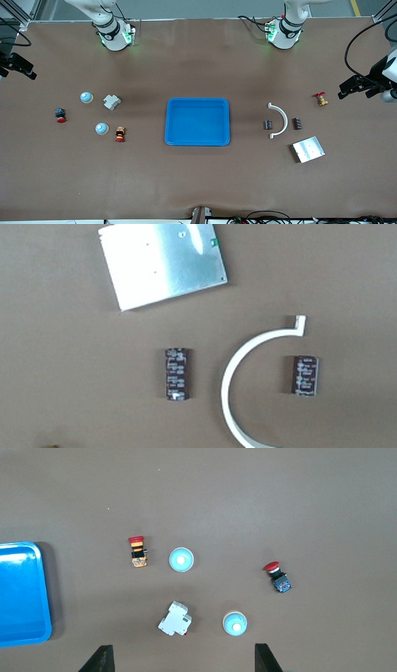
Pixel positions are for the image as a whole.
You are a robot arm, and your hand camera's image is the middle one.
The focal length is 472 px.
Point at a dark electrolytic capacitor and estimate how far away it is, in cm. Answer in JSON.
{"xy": [306, 376], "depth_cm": 57.1}
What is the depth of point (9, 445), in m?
0.600
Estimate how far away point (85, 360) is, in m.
0.594
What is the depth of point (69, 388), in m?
0.597
